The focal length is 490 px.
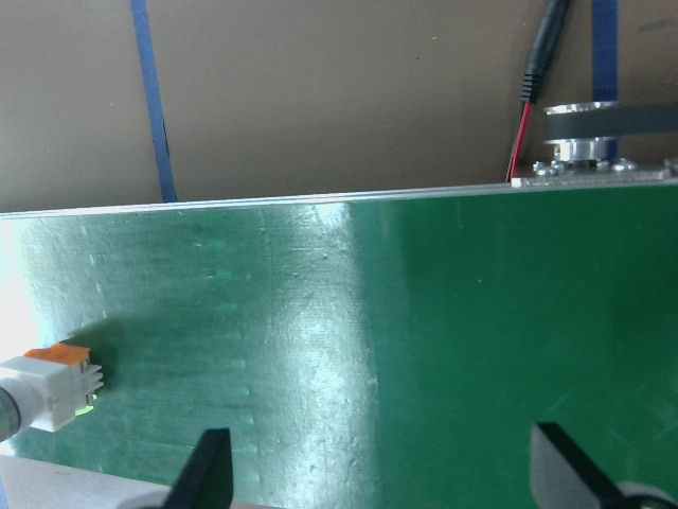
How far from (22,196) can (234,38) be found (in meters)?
0.20

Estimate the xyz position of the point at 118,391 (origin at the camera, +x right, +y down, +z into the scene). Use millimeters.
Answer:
(-121, 74, 263)

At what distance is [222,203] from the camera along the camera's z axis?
0.722ft

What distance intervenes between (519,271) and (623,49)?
0.12 m

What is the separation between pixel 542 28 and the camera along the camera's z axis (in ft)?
0.71

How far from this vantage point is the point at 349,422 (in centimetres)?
21.8

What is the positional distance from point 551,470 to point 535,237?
0.08 meters

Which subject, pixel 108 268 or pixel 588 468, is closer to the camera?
pixel 588 468

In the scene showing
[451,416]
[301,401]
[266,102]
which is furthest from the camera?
[266,102]

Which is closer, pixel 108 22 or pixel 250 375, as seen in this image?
pixel 250 375

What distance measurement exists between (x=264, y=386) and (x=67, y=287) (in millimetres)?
122

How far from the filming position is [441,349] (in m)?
0.20

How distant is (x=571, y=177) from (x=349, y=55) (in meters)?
0.13

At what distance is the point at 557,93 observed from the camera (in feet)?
0.73

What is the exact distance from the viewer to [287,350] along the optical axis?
222 mm

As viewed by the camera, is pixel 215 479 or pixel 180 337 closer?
pixel 215 479

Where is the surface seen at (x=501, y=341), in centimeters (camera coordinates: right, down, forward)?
(6.1, 3.4, 18.9)

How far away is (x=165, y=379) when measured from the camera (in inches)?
9.85

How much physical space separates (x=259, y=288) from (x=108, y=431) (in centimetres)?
13.2

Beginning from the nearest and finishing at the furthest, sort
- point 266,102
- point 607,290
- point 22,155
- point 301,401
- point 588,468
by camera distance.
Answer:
point 588,468 → point 607,290 → point 301,401 → point 266,102 → point 22,155

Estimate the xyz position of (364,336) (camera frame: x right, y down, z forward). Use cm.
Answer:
(0.9, 3.5, 20.8)

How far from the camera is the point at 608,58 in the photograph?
0.21 m

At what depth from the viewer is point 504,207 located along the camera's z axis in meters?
0.18
